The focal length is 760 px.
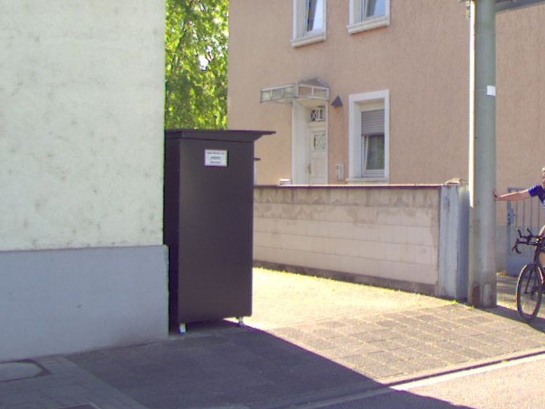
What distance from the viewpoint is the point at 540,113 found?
12.6 metres

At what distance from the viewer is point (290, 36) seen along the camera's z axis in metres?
18.7

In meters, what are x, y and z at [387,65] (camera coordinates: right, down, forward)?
(2.44, -2.82, 15.80)

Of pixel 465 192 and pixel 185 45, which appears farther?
pixel 185 45

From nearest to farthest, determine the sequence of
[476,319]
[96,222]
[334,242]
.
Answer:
1. [96,222]
2. [476,319]
3. [334,242]

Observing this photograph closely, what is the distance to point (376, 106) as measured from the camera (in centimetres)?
1641

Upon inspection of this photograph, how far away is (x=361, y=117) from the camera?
16.8 meters

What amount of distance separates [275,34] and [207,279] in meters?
12.6

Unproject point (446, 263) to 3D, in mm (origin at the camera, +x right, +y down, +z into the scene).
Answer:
(2316, 751, 9844)

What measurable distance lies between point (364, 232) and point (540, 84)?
13.9 feet

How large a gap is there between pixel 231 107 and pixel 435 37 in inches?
308

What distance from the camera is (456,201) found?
9.72 m

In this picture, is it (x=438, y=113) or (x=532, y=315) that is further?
(x=438, y=113)

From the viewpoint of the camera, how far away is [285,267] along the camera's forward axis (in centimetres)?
1295

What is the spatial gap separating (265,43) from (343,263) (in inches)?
374

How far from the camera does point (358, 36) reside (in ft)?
54.4

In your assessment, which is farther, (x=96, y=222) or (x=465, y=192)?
(x=465, y=192)

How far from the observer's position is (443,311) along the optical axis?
8.73 metres

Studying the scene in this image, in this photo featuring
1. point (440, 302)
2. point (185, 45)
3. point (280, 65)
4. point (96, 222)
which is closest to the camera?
point (96, 222)

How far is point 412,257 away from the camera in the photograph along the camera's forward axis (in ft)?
34.2

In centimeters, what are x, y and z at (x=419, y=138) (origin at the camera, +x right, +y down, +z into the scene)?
(299, -129, 1505)

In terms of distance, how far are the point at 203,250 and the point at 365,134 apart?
9.85 meters

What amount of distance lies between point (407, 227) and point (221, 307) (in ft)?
12.3
